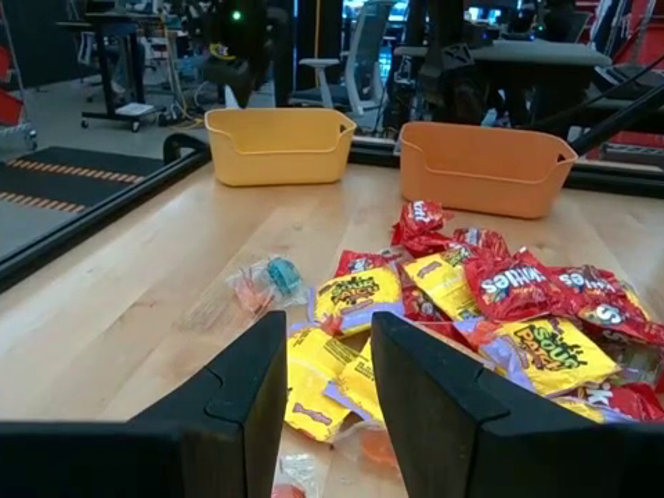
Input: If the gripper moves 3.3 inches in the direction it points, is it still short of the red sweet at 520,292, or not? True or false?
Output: True
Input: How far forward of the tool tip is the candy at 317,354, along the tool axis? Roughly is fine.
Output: Roughly 16 centimetres
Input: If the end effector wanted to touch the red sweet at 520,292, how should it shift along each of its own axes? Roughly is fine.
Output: 15 centimetres to the right, then 8 centimetres down, then 19 centimetres forward
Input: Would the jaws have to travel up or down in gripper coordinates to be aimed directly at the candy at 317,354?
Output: Down
